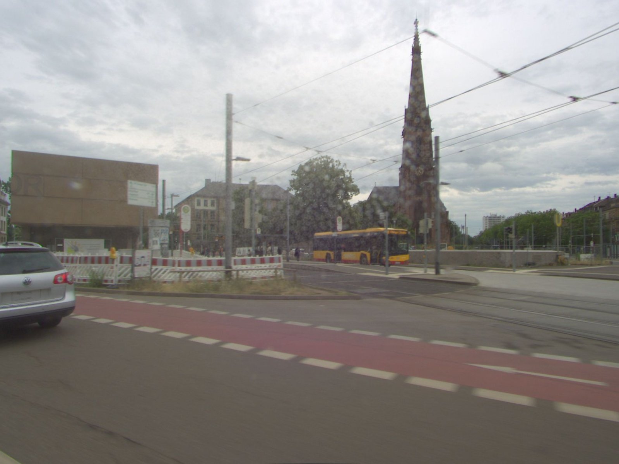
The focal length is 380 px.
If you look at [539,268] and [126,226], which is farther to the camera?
[539,268]

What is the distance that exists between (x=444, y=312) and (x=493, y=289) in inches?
266

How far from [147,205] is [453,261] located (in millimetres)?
29358

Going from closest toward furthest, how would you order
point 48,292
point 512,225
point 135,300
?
1. point 48,292
2. point 135,300
3. point 512,225

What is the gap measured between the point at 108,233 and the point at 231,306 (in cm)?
2679

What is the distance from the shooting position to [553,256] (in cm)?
3324

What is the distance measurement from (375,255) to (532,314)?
21.1m

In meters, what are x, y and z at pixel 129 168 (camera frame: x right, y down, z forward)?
(-13.53, -4.55, 28.67)

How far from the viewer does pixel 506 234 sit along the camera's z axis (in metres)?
27.3

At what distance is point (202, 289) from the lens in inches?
442

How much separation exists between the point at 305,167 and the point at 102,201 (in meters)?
53.7

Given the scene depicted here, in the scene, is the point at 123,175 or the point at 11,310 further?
the point at 123,175

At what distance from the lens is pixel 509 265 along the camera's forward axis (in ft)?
99.8

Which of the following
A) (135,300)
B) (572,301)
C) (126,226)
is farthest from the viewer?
(126,226)

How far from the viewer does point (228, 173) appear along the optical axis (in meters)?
14.8

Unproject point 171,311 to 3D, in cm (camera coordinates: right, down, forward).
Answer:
(-303, 168, 832)

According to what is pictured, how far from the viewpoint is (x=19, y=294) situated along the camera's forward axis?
5384mm

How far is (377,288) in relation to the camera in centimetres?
1455

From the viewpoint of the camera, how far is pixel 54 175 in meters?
26.5

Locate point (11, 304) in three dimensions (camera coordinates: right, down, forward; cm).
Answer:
(-415, 97, 527)

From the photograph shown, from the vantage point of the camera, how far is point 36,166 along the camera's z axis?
1025 inches

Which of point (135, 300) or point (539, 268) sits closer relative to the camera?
point (135, 300)

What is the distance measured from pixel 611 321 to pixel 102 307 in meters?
11.1
